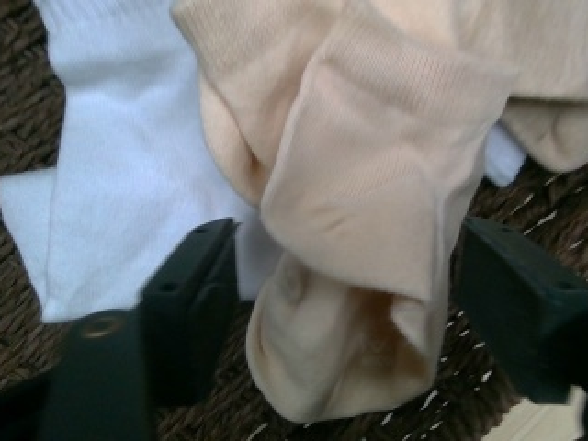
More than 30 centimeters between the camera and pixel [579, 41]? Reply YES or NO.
NO.
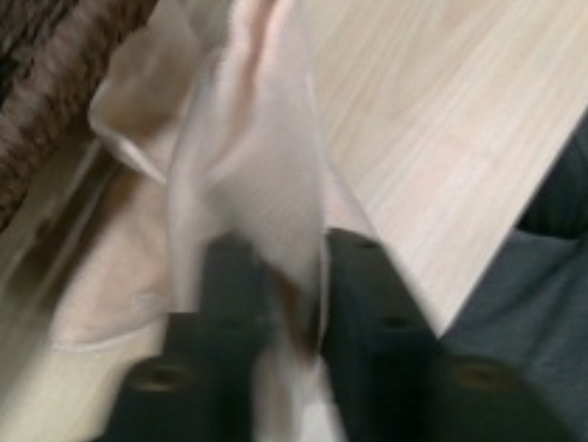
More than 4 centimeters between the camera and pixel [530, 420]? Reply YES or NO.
YES.
